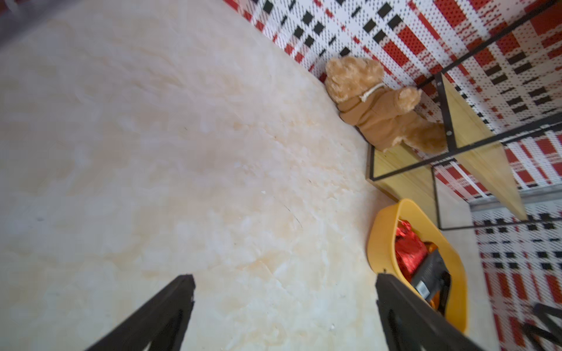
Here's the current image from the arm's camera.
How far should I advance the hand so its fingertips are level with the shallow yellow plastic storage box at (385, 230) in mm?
209 millimeters

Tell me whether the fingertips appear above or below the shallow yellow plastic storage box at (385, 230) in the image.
below

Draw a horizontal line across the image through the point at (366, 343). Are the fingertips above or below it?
above

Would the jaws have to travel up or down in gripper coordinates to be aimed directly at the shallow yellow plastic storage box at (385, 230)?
down

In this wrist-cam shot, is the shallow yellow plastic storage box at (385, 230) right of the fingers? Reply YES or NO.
YES

